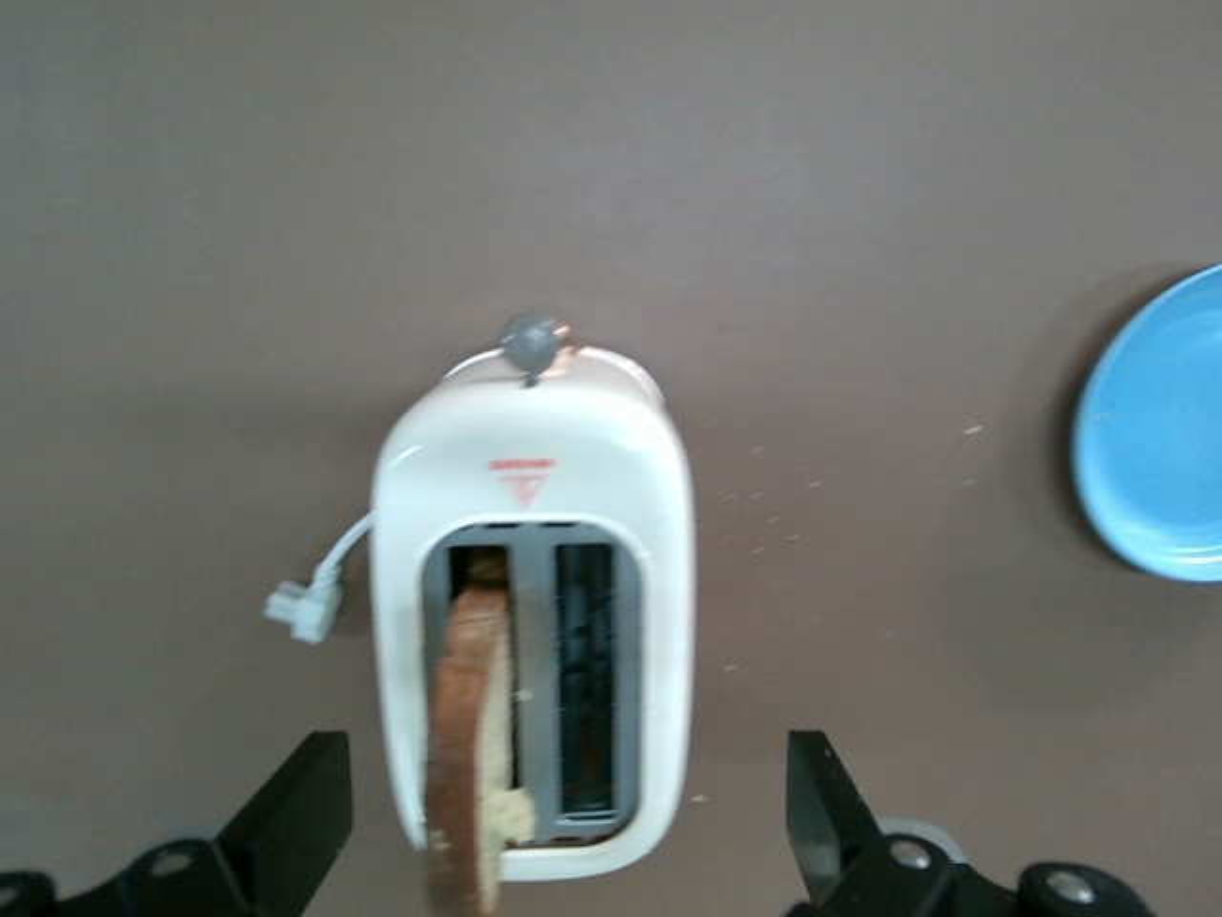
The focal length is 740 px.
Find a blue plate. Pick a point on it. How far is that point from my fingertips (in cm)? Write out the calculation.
Where the fingertips would meet: pixel (570, 746), depth ~ 16.4 cm
Blue plate: pixel (1148, 430), depth ~ 45.4 cm
Forward = object depth - fingertip depth = 45.4 - 16.4 = 29.0 cm
Right of the fingertips ~ 33.9 cm
Down from the fingertips ~ -8.4 cm
Total distance = sqrt(forward**2 + right**2 + down**2) = sqrt(29.0**2 + 33.9**2 + (-8.4)**2) = 45.4 cm
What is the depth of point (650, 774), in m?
0.31
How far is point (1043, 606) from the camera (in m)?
0.49
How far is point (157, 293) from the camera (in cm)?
40.9
